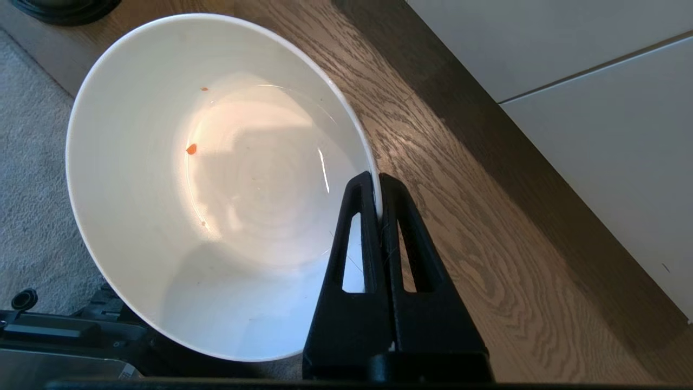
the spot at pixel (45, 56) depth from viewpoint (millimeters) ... 577
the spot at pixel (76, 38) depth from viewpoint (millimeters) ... 576
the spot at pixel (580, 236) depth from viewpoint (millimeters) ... 608
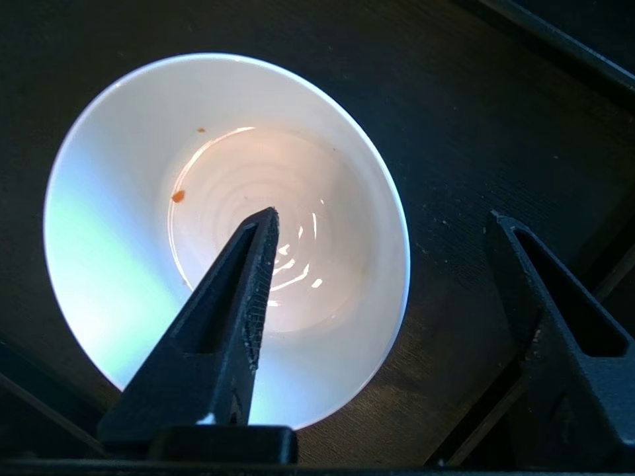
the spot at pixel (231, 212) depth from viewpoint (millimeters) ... 180
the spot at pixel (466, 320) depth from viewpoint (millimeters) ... 171
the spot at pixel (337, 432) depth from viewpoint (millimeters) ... 195
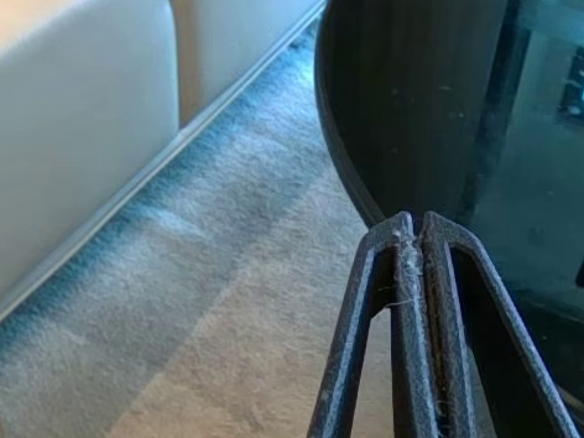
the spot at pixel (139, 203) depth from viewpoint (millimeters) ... 1238
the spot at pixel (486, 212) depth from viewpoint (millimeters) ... 548
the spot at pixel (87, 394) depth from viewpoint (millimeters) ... 973
